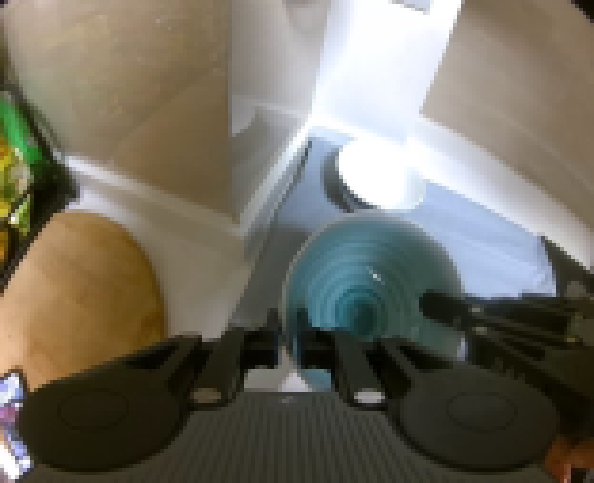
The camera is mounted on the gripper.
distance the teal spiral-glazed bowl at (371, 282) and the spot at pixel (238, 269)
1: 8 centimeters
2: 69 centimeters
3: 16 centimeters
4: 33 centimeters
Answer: 3: 16 centimeters
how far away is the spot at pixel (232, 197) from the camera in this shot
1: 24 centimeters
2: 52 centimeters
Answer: 1: 24 centimeters
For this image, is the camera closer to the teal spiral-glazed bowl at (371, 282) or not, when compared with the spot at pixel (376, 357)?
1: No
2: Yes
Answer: 1: No
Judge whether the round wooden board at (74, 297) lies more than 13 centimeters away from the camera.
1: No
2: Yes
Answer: 2: Yes
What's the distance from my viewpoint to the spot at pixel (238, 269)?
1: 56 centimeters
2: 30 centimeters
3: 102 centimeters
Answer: 2: 30 centimeters
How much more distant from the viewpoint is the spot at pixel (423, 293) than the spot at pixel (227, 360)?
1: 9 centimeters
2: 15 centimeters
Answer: 1: 9 centimeters
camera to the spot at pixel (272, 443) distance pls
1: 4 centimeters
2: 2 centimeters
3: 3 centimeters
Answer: 1: 4 centimeters
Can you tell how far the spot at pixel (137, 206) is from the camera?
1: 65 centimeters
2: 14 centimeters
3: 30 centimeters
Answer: 3: 30 centimeters
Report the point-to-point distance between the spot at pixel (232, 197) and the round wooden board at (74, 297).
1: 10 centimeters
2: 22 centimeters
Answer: 2: 22 centimeters
